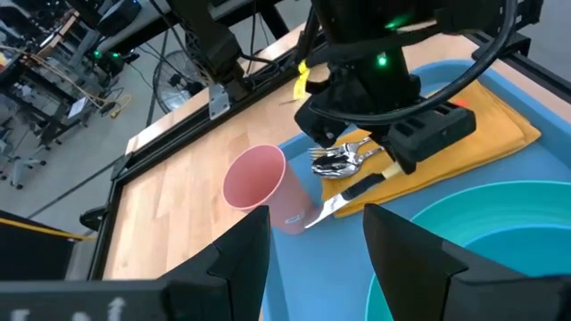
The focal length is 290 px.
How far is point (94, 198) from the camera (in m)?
2.57
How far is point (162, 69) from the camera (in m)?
2.12
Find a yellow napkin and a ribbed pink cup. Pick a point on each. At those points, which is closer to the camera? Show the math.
Yellow napkin: at (504, 133), depth ~ 29.8 cm
Ribbed pink cup: at (262, 183), depth ~ 35.3 cm
Depths: 29.8 < 35.3
Answer: yellow napkin
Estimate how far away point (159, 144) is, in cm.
66.5
